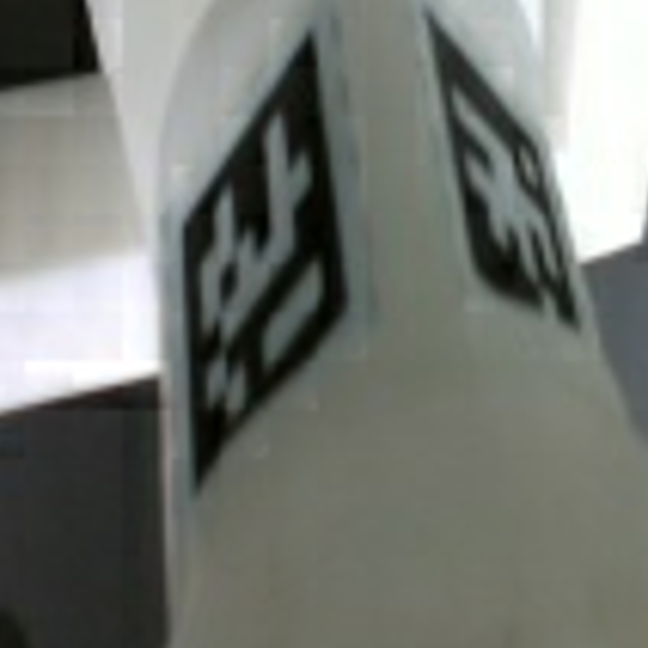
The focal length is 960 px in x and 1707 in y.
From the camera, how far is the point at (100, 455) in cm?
25.4cm
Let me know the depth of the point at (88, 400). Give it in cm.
24.5cm
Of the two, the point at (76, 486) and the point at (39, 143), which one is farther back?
the point at (76, 486)
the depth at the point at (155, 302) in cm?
18.6cm
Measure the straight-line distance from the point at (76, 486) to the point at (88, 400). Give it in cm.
1.9cm
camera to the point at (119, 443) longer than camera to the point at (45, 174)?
yes
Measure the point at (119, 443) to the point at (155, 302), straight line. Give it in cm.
7.2cm
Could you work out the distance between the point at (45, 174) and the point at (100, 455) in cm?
7.4cm
